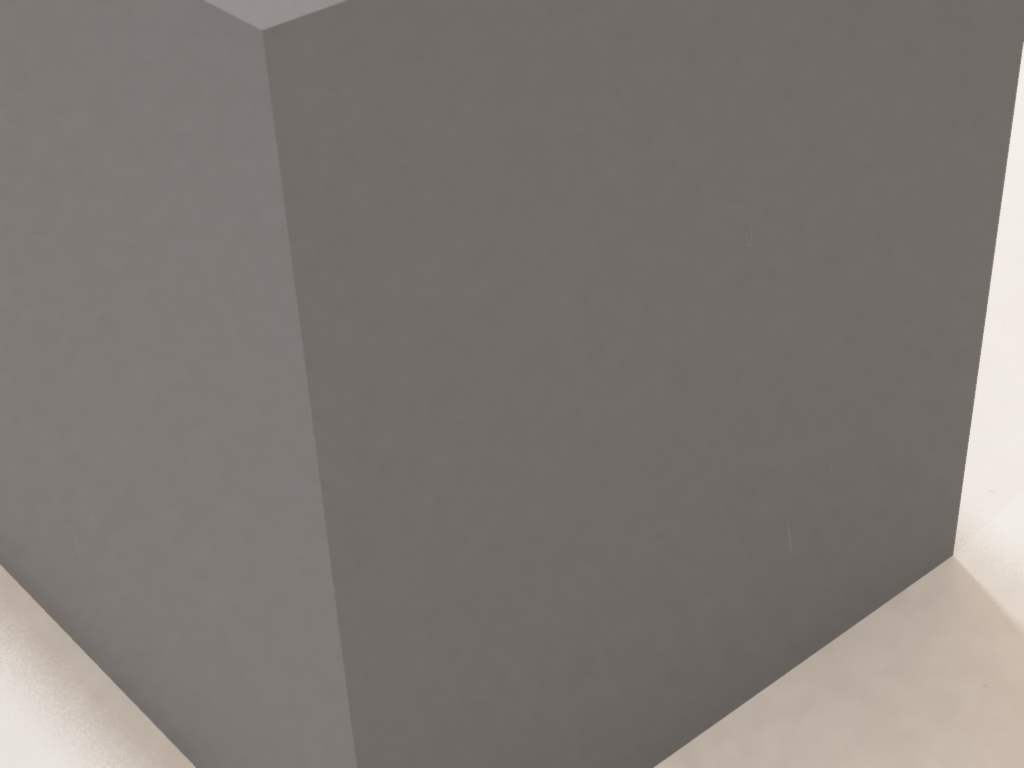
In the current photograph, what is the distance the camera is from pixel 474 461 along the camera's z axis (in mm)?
337

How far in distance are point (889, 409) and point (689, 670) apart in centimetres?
8.1

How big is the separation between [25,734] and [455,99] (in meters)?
0.236

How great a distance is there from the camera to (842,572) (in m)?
0.453

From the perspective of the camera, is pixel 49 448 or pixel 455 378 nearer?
pixel 455 378

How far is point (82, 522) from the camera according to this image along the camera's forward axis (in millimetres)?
429

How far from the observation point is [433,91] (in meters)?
0.290

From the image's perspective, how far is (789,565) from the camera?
434 mm

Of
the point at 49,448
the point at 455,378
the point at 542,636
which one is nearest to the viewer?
the point at 455,378

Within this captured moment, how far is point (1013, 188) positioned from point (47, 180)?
41.7 centimetres

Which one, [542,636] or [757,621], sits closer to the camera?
[542,636]

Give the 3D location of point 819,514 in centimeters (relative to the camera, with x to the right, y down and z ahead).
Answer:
(7.6, 3.2, 43.3)

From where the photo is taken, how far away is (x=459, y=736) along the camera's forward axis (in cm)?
37.2

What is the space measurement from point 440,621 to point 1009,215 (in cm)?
36.9

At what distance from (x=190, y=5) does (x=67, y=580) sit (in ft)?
0.730

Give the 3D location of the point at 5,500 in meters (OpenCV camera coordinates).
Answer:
(-0.136, 0.031, 0.473)

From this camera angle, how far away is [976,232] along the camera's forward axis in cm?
42.6

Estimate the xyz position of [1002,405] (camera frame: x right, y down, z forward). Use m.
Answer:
(0.153, 0.007, 0.549)

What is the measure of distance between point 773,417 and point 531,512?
7.4 cm

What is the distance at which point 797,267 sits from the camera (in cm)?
38.2

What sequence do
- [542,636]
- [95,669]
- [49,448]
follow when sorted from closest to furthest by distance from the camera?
[542,636]
[49,448]
[95,669]

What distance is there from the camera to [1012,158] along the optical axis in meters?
0.680
